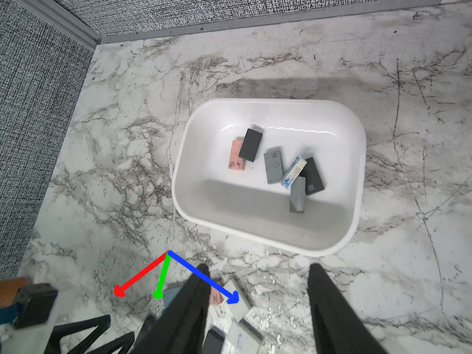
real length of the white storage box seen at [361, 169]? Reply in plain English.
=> Taking its longest dimension, the white storage box seen at [361, 169] measures about 24.9 centimetres.
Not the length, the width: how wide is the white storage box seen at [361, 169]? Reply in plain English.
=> The breadth of the white storage box seen at [361, 169] is about 16.7 centimetres.
